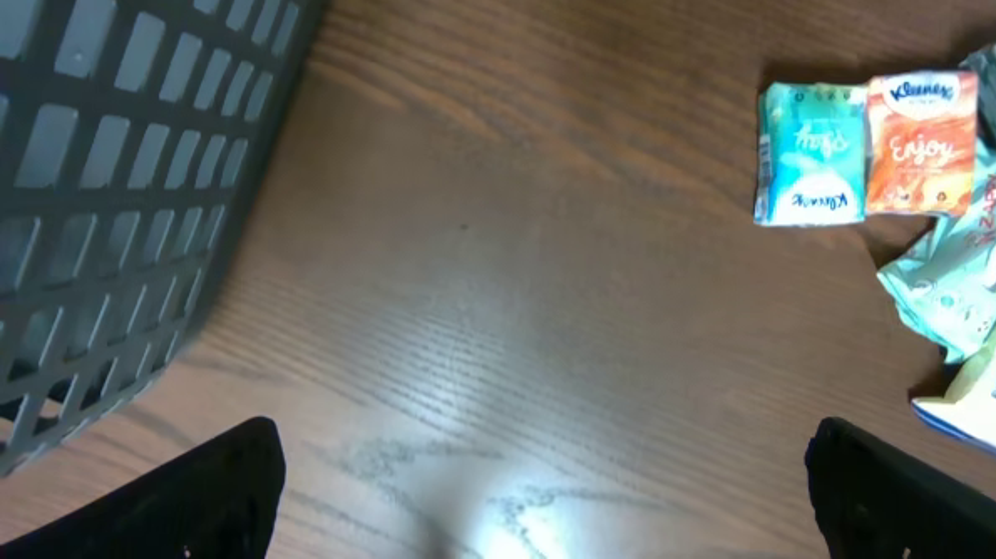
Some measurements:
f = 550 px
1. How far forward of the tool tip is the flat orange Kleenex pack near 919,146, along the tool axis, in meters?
0.205
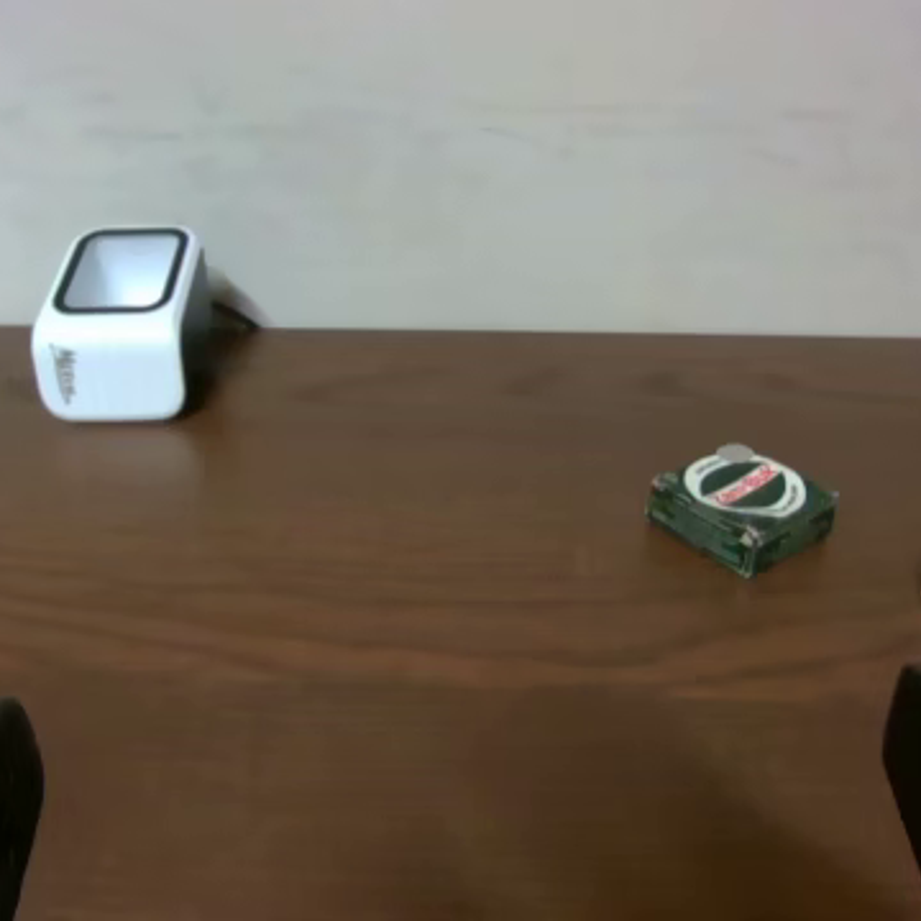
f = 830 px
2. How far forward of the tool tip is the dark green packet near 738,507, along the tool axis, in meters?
0.267
